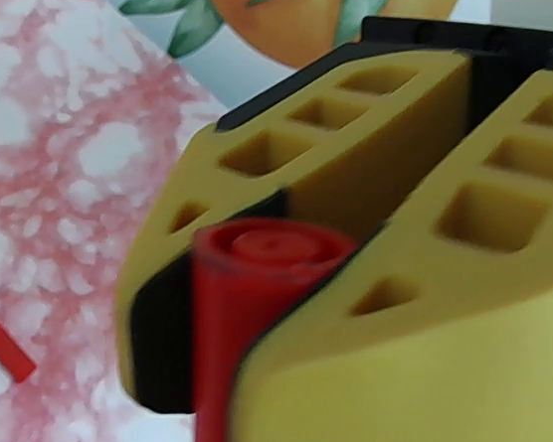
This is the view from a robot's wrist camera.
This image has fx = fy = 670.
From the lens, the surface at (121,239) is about 0.487 metres away.
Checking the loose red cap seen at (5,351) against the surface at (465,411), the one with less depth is the surface at (465,411).
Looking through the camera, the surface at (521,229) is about 0.064 metres away.
